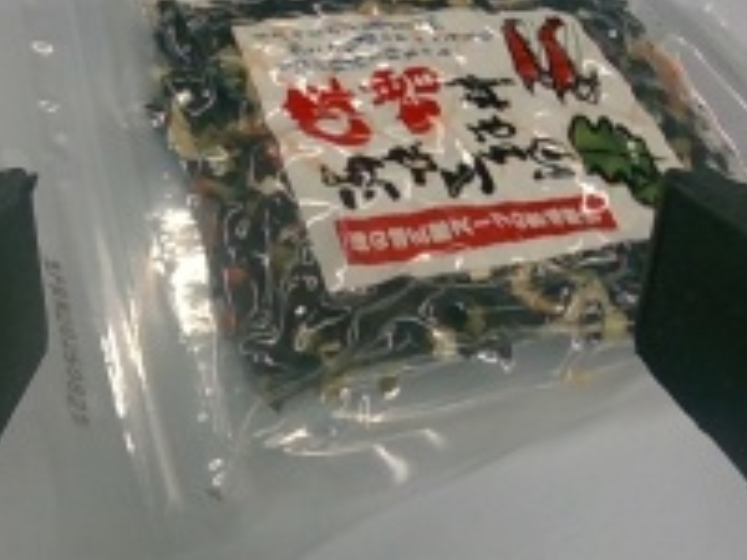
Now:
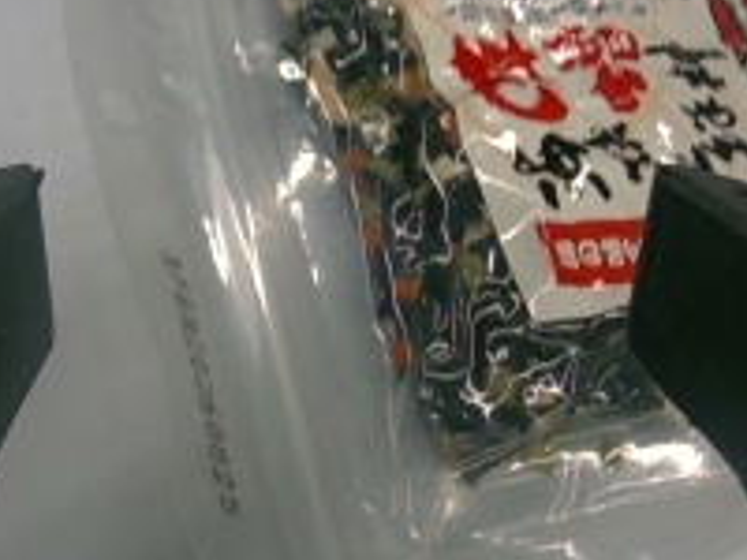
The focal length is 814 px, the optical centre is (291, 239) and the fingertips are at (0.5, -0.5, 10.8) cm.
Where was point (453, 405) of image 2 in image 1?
[265, 354]
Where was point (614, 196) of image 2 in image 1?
[402, 196]
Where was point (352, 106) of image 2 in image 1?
[202, 145]
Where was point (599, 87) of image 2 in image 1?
[401, 116]
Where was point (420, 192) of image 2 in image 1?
[248, 204]
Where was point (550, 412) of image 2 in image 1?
[338, 355]
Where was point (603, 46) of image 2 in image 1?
[408, 83]
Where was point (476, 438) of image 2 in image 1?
[282, 377]
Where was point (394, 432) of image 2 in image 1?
[217, 375]
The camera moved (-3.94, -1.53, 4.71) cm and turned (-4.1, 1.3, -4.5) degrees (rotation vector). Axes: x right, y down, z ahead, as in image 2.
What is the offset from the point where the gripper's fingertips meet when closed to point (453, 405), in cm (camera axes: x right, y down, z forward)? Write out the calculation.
In image 1: (265, 354)
Lens distortion: small
With the camera's turn undone = (265, 354) rotated by (4.1, -1.3, 4.5) degrees = (240, 292)
Disparity in x = 240 - 453 = -213 px
Pixels from centre = 240 - 291 = -51 px
Depth = (focal length * move right - pixels from centre * move ahead) / disparity = (814 * (-3.94) - (-51) * 4.71) / (-213) = (-3207.16 - (-240.21)) / (-213) = -2966.95 / (-213) = 13.9 cm
Right of the camera = (x - centre x) * depth / focal length = (453 - 291) * 13.9 / 814 = 2.8 cm
Down from the camera = (y - centre y) * depth / focal length = (405 - 239) * 13.9 / 814 = 2.8 cm
From the fingertips = (right, down, depth) - fingertips = (2.8, 2.8, 13.9) - (0.5, -0.5, 10.8) = (2.3, 3.3, 3.1) cm
Is that point where the fingertips would close? no
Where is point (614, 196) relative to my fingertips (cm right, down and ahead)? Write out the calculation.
In image 1: (402, 196)
Lens distortion: small
With the camera's turn undone = (402, 196) rotated by (4.1, -1.3, 4.5) degrees = (389, 146)
Disparity in x = 389 - 614 = -225 px
Pixels from centre = 389 - 291 = 98 px
Depth = (focal length * move right - pixels from centre * move ahead) / disparity = (814 * (-3.94) - 98 * 4.71) / (-225) = (-3207.16 - 461.58) / (-225) = -3668.74 / (-225) = 16.3 cm
Right of the camera = (x - centre x) * depth / focal length = (614 - 291) * 16.3 / 814 = 6.5 cm
Down from the camera = (y - centre y) * depth / focal length = (196 - 239) * 16.3 / 814 = -0.9 cm
From the fingertips = (right, down, depth) - fingertips = (6.5, -0.9, 16.3) - (0.5, -0.5, 10.8) = (6.0, -0.4, 5.5) cm
Is that point where the fingertips would close? no
